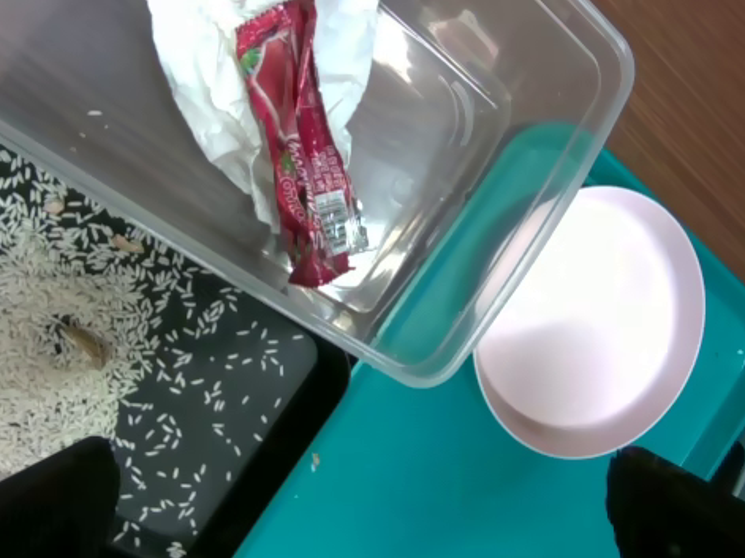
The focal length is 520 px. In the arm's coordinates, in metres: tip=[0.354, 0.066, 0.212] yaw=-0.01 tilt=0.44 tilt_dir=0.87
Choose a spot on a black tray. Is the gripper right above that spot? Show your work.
Black tray: pixel (277, 370)
Spot straight below the gripper: (257, 299)
Error right in the picture ≈ 0.011 m
Error up in the picture ≈ -0.044 m
Picture right, in the arm's axes = (cos(yaw), sin(yaw)) = (cos(-0.01), sin(-0.01)) = (1.000, -0.010)
Picture up, in the arm's axes = (-sin(yaw), cos(yaw)) = (0.010, 1.000)
Move = error right · picture right + error up · picture up = 0.011 · (1.000, -0.010) + (-0.044) · (0.010, 1.000) = (0.011, -0.044) m
New position = tip + move = (0.354, 0.066) + (0.011, -0.044) = (0.365, 0.022) m
Distance to move = √(0.011² + (-0.044)²) = 0.045 m
Lined up (within 0.02 m)? 0.045 ≥ 0.02, so no
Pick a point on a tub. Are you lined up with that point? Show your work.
Tub: pixel (554, 174)
Spot straight below the gripper: (257, 299)
Error right in the picture ≈ 0.128 m
Error up in the picture ≈ 0.067 m
Picture right, in the arm's axes = (cos(yaw), sin(yaw)) = (cos(-0.01), sin(-0.01)) = (1.000, -0.010)
Picture up, in the arm's axes = (-sin(yaw), cos(yaw)) = (0.010, 1.000)
Move = error right · picture right + error up · picture up = 0.128 · (1.000, -0.010) + 0.067 · (0.010, 1.000) = (0.129, 0.066) m
New position = tip + move = (0.354, 0.066) + (0.129, 0.066) = (0.483, 0.132) m
Distance to move = √(0.129² + 0.066²) = 0.145 m
Lined up (within 0.02 m)? 0.145 ≥ 0.02, so no
